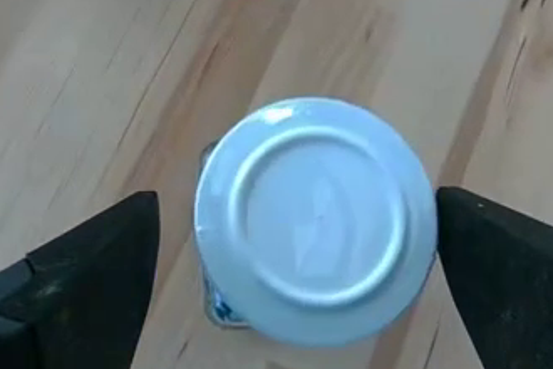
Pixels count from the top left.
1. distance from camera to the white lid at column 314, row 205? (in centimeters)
about 9.8 cm
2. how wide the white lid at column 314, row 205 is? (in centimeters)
about 4.4 cm
